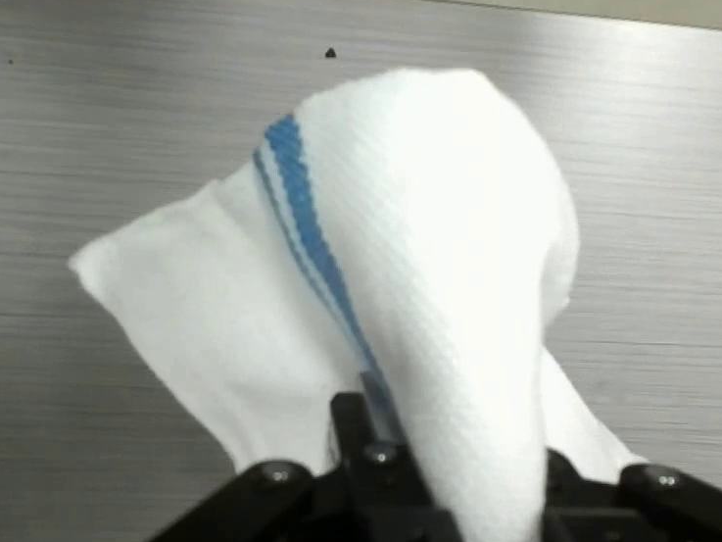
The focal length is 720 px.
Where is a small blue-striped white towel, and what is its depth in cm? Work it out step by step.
Pixel: (369, 260)
Edges: (259, 146), (543, 492)
Span in the image = sqrt((543 - 259)**2 + (492 - 146)**2) = 448 px
Physical span ~ 8.7 cm
Depth = focal length * physical span / span in the image = 720 * 8.7 / 448 = 14.0 cm
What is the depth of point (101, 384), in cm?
30.1
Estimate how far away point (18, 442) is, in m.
0.300
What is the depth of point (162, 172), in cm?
29.3
